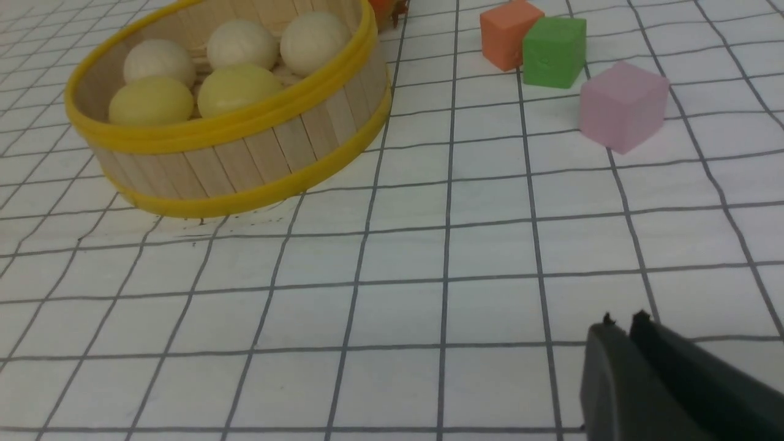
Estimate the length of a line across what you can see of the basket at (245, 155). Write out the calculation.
Actual size ≈ 21.4 cm
Opposite edges: (65, 109), (389, 109)
Size in pixels = 389 − 65 = 324 px
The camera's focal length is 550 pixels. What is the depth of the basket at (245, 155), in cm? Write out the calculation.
Depth = focal length × actual size ÷ size in pixels = 550 × 21.4 ÷ 324 = 36.3 cm
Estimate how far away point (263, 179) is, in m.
0.345
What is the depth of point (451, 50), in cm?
44.7
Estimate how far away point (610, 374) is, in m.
0.092
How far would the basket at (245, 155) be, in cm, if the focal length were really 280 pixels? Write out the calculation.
Depth = focal length × actual size ÷ size in pixels = 280 × 21.4 ÷ 324 = 18.5 cm
